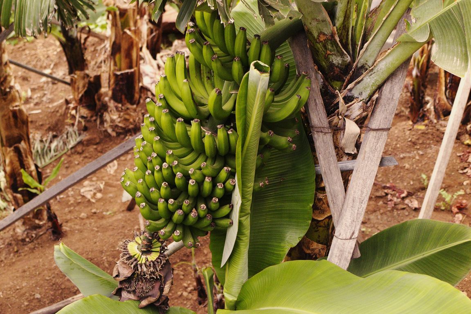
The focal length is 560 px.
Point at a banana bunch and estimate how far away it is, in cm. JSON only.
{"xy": [205, 130], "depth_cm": 189.3}
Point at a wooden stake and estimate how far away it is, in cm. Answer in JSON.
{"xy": [366, 167], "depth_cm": 194.6}
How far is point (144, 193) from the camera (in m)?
1.925
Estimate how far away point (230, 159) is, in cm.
193.7
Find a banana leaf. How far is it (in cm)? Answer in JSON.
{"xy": [246, 172], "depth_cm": 181.0}
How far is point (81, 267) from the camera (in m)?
2.145
